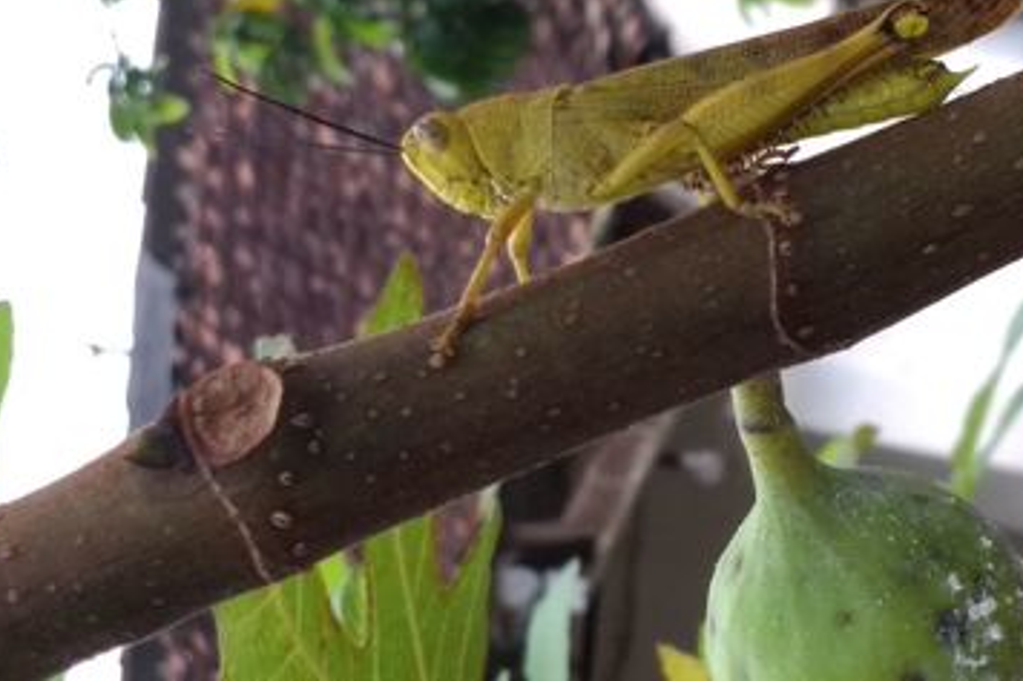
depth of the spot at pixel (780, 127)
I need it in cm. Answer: 25.8 centimeters
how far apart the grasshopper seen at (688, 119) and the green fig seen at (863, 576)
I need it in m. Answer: 0.053 meters
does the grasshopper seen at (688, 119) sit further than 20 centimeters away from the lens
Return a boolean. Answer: true
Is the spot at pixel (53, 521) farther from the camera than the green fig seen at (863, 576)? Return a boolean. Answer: false
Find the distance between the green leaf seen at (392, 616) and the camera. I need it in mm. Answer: 292 millimeters
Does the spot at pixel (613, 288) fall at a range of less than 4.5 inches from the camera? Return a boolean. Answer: false
